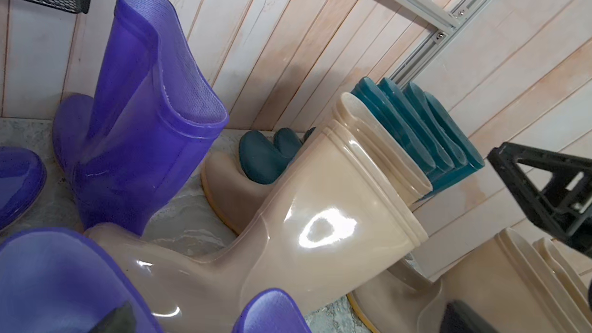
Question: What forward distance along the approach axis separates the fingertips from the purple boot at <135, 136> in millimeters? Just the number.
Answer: 166

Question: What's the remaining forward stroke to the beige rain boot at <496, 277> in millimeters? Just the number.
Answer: 226

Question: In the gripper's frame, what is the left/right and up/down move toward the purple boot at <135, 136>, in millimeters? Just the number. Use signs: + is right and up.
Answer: -122, -29

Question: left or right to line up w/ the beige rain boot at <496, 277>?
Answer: right

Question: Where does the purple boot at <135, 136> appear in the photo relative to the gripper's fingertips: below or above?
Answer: above

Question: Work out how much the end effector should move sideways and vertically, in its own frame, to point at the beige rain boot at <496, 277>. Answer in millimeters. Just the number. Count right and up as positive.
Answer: 266, -251

